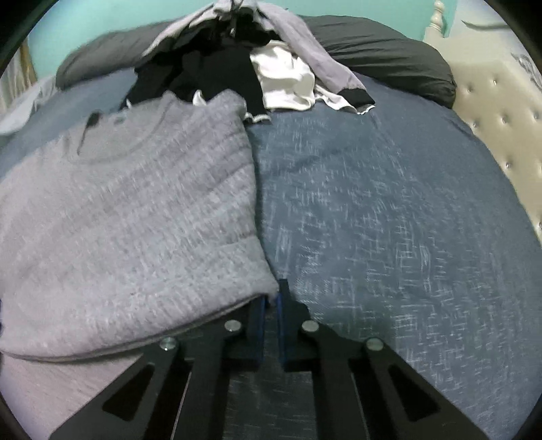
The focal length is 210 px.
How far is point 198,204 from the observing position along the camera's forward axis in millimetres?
141

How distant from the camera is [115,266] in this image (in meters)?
0.114

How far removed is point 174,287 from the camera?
105 millimetres

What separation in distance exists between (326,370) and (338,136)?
270mm

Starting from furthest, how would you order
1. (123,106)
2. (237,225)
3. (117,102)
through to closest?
1. (117,102)
2. (123,106)
3. (237,225)

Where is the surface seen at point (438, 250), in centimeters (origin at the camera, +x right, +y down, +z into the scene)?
(16.6, 1.9, 15.6)

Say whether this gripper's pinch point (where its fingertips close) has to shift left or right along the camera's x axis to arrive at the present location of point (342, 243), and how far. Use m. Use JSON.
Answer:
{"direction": "right", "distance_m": 0.056}

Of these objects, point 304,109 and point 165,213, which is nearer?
point 165,213

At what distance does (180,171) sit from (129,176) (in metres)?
0.058

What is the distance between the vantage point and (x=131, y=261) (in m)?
0.116

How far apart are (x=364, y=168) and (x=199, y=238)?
19.4 centimetres

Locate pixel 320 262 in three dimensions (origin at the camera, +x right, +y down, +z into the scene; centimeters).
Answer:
(3.7, 2.3, 15.0)

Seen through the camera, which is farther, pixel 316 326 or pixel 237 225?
pixel 237 225

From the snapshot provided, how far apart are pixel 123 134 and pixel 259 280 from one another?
266 millimetres

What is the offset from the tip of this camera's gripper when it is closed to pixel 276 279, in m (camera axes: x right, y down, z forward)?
(0.003, -0.003, 0.014)

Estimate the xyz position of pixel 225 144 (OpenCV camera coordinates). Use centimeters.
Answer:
(-3.7, -7.1, 15.6)

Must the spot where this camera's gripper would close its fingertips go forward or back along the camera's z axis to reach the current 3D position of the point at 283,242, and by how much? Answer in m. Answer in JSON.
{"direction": "forward", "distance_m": 0.030}

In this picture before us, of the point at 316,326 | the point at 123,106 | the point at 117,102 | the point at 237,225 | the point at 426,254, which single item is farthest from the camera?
the point at 117,102

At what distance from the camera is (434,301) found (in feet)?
0.420

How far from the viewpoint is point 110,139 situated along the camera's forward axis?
201 mm

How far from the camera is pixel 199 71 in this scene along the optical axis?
22.4 centimetres

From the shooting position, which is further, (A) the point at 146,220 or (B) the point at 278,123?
(B) the point at 278,123

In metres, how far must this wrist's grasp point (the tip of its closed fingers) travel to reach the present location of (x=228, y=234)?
0.044

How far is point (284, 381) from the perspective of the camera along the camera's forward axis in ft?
0.343

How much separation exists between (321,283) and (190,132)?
0.613 feet

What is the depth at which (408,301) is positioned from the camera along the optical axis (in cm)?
13.1
